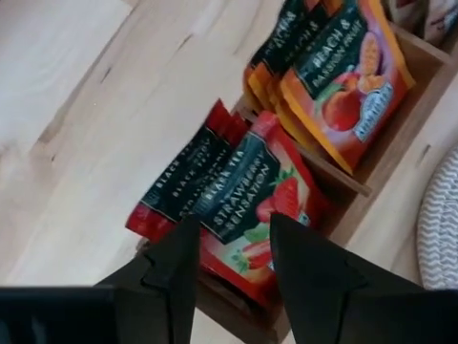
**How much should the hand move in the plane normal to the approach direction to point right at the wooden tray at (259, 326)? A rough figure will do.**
Relative to where the gripper currently aims, the wooden tray lies 11 mm to the right and 48 mm down.

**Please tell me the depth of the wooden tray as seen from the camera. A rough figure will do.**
In camera coordinates, the wooden tray has a depth of 128 mm.

